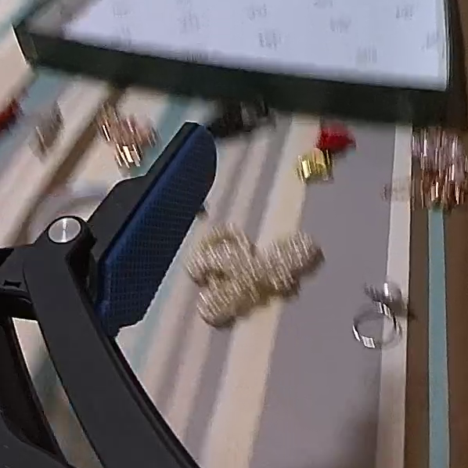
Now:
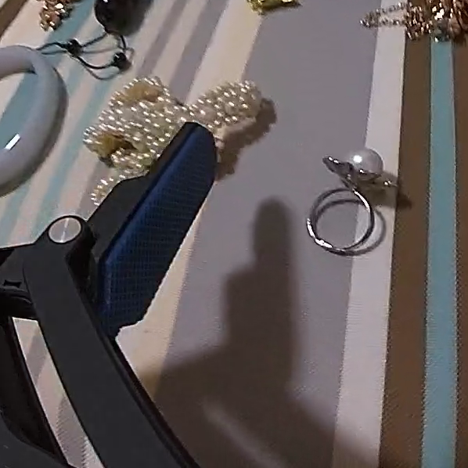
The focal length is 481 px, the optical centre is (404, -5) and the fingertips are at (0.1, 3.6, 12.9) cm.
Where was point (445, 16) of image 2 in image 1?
[439, 195]
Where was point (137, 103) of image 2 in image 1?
[221, 243]
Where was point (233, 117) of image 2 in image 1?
[295, 258]
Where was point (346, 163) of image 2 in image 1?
[376, 289]
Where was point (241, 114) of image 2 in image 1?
[300, 256]
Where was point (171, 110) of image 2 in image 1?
[252, 253]
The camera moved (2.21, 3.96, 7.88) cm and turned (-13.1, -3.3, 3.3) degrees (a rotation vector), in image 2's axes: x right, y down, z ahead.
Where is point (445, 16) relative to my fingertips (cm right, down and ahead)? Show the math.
Match in image 1: (439, 195)
Lens distortion: too large to triangulate
Estimated depth ≈ 17.7 cm
Right of the camera = (x - centre x) * depth / focal length = (445 - 404) * 17.7 / 481 = 1.5 cm
Down from the camera = (y - centre y) * depth / focal length = (16 - (-5)) * 17.7 / 481 = 0.8 cm
From the fingertips = (right, down, depth) - fingertips = (1.5, 0.8, 17.7) - (0.1, 3.6, 12.9) = (1.4, -2.8, 4.8) cm
If I closed now, would that point be between the fingertips? no
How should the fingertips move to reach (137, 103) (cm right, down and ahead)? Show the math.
Match in image 1: (221, 243)
Lens distortion: large, but it mostly cancels out here
With the camera's turn undone = (221, 243) rotated by (13.1, 3.3, -3.3) degrees = (276, 121)
Disparity in x = 276 - 137 = 139 px
Pixels from centre = 276 - 404 = -128 px
Depth = (focal length * move right - pixels from centre * move ahead) / disparity = (481 * 2.21 - (-128) * 7.88) / 139 = (1063.01 - (-1008.64)) / 139 = 2071.65 / 139 = 14.9 cm
Right of the camera ≈ -9.5 cm
Down from the camera ≈ 3.8 cm
From the fingertips = (right, down, depth) - fingertips = (-9.5, 3.8, 14.9) - (0.1, 3.6, 12.9) = (-9.6, 0.2, 2.0) cm
If I closed now, would that point be between the fingertips? no
